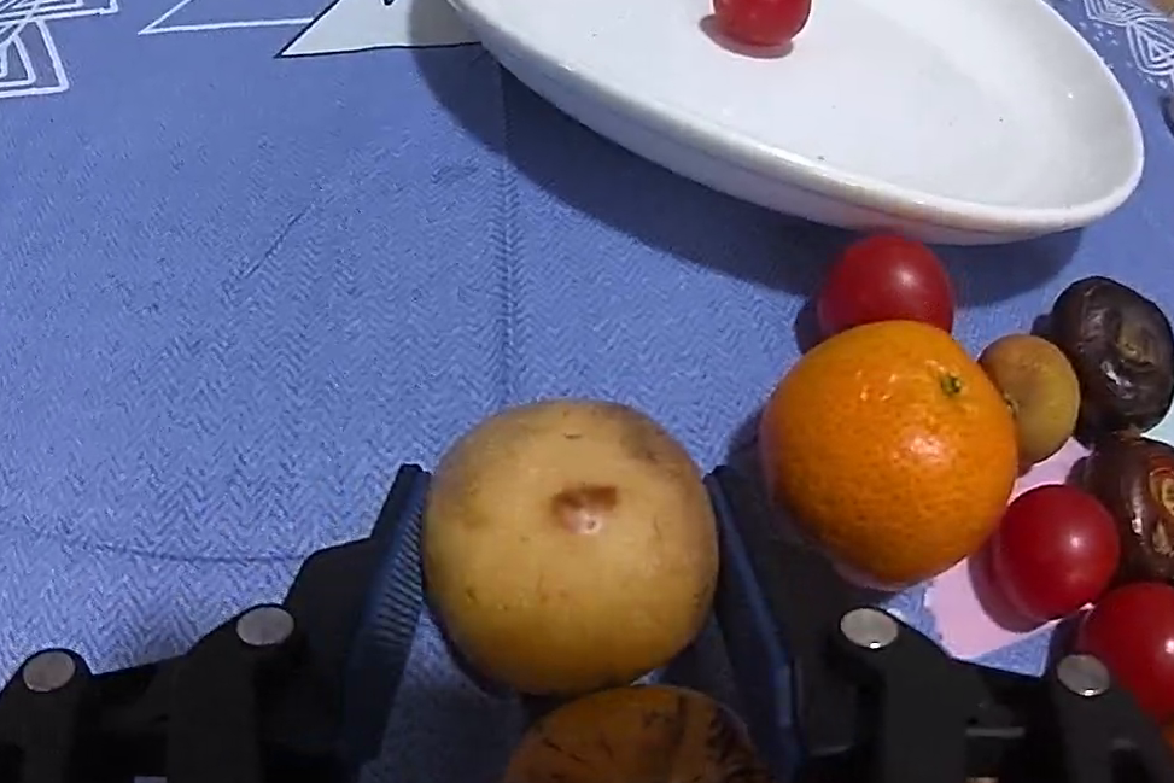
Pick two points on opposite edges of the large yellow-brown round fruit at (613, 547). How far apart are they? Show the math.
Actual span ≈ 4.1 cm
Endpoints: (424, 547), (717, 547)
Span in pixels = 717 − 424 = 293 px
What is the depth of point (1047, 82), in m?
0.238
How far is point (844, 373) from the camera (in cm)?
11.3
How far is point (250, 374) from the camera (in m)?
0.141
